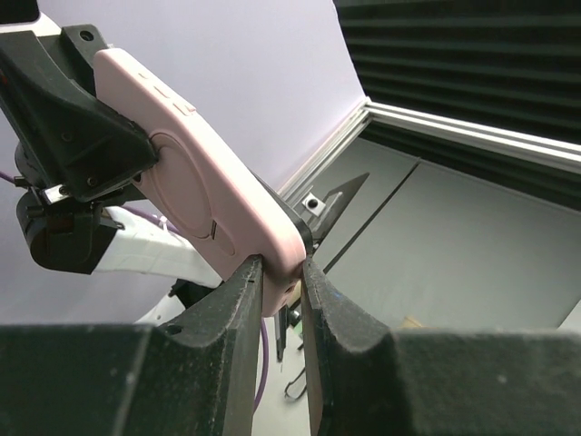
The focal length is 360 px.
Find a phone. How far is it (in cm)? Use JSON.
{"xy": [201, 185], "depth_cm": 15.9}
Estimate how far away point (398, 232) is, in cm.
303.4
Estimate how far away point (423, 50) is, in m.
2.537
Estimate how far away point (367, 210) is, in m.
3.311
